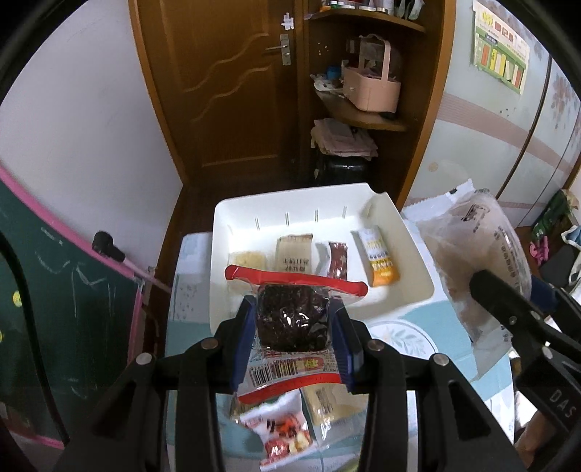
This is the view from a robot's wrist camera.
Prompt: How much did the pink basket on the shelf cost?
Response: Can't tell from the photo

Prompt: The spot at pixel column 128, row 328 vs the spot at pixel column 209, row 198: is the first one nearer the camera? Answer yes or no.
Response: Yes.

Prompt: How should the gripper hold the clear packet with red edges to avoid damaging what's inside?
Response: Gently, without squeezing hard

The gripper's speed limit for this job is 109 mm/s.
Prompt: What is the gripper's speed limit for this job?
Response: The gripper's speed limit is 109 mm/s.

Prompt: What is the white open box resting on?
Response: It is resting on a surface covered with a patterned cloth.

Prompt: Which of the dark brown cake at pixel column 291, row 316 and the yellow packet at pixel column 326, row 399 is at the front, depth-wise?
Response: The dark brown cake.

